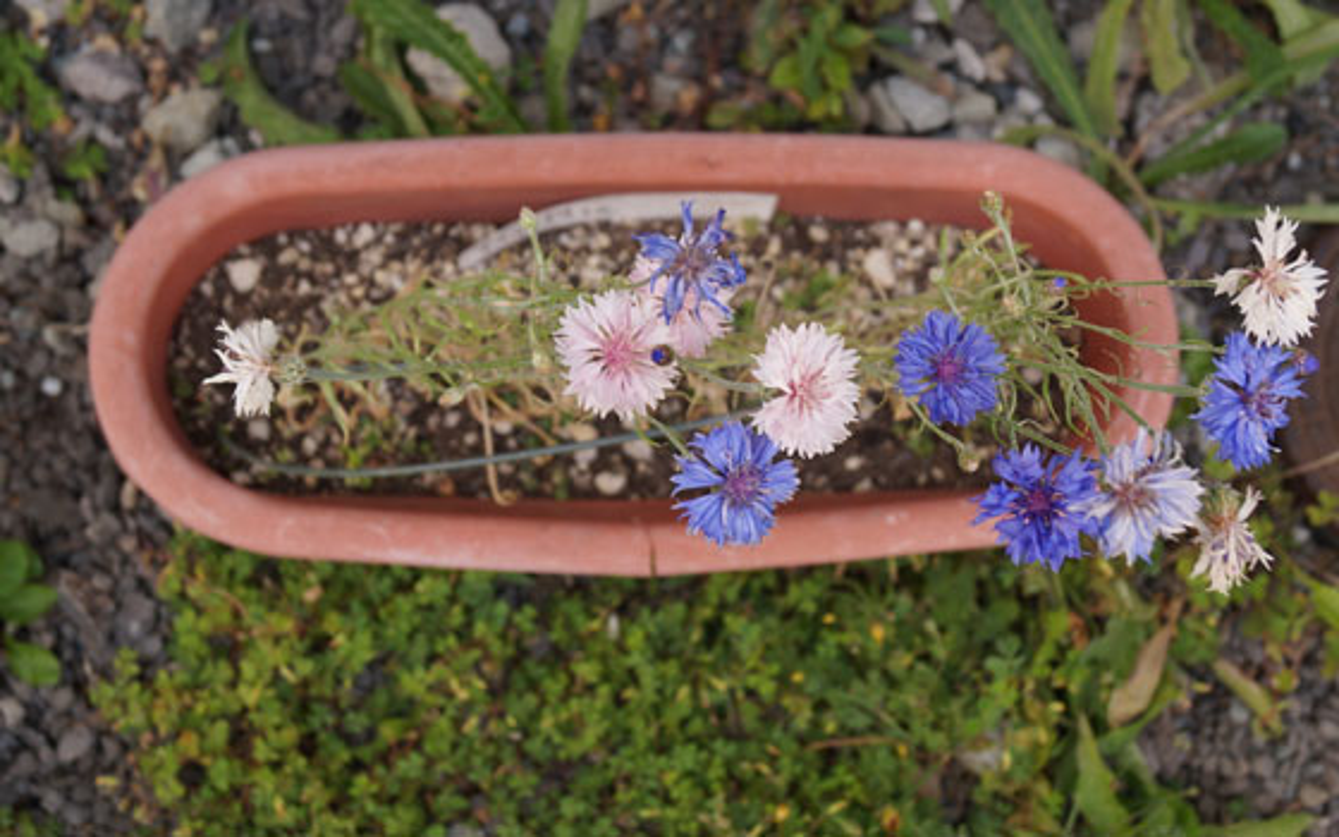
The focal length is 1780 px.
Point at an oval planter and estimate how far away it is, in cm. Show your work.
Position in the image: (548, 182)
Endpoints: (89, 364), (1160, 278)
Span in pixels = √((1160 - 89)² + (364 - 278)²) = 1074 px
Physical span ≈ 43.2 cm
Depth = focal length · physical span / span in pixels = 1780 · 43.2 / 1074 = 71.6 cm
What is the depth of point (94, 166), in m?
0.83
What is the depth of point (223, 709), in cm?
79.5
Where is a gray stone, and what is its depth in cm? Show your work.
Position in the image: (101, 75)
Endpoints: (60, 70), (142, 82)
Span in pixels = √((142 - 60)² + (82 - 70)²) = 83 px
Physical span ≈ 3.8 cm
Depth = focal length · physical span / span in pixels = 1780 · 3.8 / 83 = 81.5 cm
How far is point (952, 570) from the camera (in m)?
0.81
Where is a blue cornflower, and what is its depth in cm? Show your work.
Position in the image: (1249, 400)
Endpoints: (1232, 462), (1266, 347)
Span in pixels = √((1266 - 1232)² + (462 - 347)²) = 120 px
Physical span ≈ 3.6 cm
Depth = focal length · physical span / span in pixels = 1780 · 3.6 / 120 = 53.4 cm
